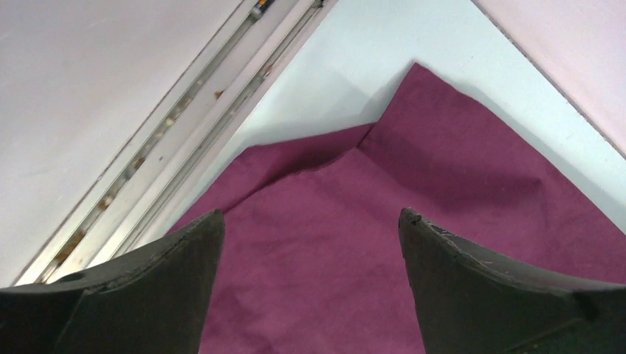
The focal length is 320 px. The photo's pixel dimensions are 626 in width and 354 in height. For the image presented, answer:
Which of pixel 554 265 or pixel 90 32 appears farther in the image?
pixel 554 265

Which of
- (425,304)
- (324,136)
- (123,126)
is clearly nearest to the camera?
(425,304)

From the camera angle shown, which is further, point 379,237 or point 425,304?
point 379,237

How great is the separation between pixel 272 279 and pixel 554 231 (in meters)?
0.24

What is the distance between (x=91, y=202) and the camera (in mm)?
259

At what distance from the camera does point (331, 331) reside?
24.7 centimetres

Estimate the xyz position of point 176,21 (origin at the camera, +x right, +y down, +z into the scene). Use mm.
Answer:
(-113, -128, 257)

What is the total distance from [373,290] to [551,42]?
255 mm

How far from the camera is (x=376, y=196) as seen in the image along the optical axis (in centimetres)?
23.7

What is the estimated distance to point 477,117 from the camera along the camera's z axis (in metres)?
0.25

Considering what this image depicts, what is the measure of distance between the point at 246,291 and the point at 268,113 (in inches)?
5.20

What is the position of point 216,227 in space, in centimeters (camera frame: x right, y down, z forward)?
(-4.2, 2.1, 13.7)

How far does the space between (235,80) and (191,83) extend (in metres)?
0.04

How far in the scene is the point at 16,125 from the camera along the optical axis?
24.3cm

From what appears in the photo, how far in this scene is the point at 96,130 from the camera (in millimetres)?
252

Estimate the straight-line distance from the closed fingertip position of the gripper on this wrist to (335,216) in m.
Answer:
0.09

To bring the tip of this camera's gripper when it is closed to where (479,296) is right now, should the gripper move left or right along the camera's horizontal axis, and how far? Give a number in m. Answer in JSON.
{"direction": "right", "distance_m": 0.042}

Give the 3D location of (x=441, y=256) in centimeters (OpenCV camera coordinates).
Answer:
(4.0, 2.5, 10.0)

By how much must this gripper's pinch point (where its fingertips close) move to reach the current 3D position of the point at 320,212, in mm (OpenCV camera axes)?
(6, 8, 84)

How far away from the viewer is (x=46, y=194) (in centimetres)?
25.0

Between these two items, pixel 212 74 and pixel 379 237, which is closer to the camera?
pixel 379 237

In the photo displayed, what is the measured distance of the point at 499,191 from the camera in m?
0.25

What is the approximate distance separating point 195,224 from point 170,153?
0.17 metres

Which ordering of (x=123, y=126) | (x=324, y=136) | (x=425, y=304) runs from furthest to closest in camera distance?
(x=123, y=126) > (x=324, y=136) > (x=425, y=304)

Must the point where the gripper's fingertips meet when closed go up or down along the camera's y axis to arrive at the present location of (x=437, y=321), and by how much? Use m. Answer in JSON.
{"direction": "down", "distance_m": 0.030}

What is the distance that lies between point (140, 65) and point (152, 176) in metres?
0.09

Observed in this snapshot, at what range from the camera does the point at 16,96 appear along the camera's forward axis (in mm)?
241
